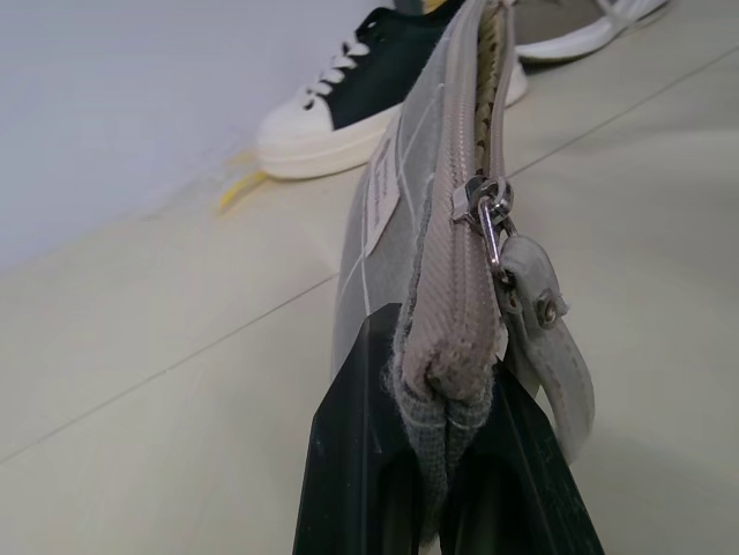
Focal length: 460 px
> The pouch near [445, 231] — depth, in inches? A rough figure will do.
~3 in
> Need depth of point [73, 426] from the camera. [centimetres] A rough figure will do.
~24 cm
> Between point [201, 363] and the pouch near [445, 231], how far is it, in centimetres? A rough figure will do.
~21 cm
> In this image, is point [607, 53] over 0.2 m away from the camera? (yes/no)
yes
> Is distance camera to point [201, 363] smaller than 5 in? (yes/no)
no
